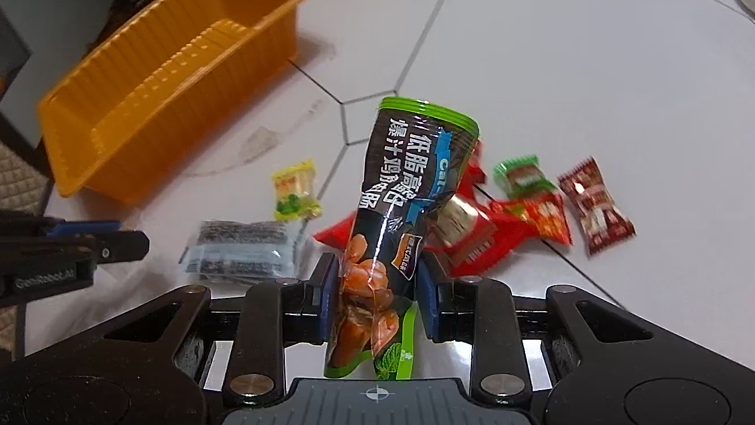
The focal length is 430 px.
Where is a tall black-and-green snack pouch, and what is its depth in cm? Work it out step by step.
Location: (420, 146)
Opposite edges: (361, 362), (433, 104)
Span in the image = √((433 - 361)² + (362 - 104)²) = 268 px
True span ≈ 8.7 cm
Depth = focal length · true span / span in the image = 430 · 8.7 / 268 = 14.0 cm
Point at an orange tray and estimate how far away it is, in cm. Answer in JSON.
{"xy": [140, 102], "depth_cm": 41.9}
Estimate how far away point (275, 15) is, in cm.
33.1
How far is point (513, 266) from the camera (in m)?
0.23
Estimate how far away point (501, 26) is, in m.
0.37
